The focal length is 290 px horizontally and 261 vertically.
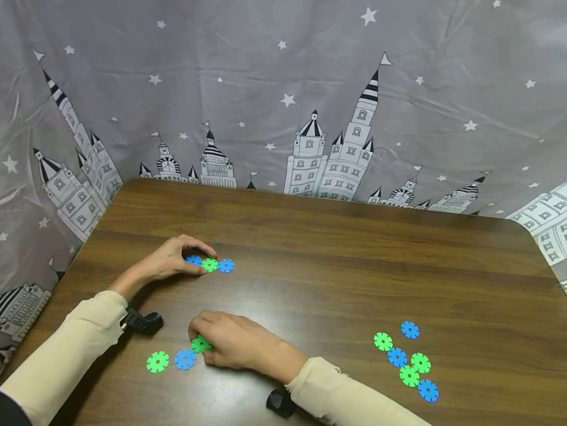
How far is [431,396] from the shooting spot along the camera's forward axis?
17.95 inches

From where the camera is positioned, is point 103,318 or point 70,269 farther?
point 70,269

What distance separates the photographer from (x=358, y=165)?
65.9 cm

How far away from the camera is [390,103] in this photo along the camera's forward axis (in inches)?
20.80

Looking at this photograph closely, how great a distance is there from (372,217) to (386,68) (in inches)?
14.05

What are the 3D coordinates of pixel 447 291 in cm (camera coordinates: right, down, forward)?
(33.2, 17.7, 58.1)

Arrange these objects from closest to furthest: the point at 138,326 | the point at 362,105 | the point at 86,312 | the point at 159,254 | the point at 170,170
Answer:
the point at 86,312
the point at 138,326
the point at 159,254
the point at 362,105
the point at 170,170

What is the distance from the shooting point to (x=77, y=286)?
498 millimetres

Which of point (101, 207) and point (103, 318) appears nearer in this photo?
point (103, 318)

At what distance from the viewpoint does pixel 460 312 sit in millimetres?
557

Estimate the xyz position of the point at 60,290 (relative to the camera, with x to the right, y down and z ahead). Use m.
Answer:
(-0.382, 0.148, 0.484)

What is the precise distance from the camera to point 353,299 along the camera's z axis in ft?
1.79

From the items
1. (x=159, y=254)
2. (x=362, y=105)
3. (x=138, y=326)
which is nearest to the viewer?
(x=138, y=326)

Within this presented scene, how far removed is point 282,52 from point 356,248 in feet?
1.44

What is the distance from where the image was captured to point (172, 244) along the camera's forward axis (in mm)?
499

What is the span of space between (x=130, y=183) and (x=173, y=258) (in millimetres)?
306

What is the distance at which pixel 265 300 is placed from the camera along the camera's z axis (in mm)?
523

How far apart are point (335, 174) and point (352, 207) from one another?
102 mm

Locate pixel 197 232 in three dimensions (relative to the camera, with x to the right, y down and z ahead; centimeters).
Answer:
(-18.3, 4.5, 60.6)

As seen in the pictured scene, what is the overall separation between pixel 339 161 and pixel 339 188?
3.68 inches

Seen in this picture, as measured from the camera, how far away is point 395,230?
677 mm

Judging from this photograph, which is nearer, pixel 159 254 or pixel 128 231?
pixel 159 254

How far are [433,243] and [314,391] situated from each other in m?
0.47
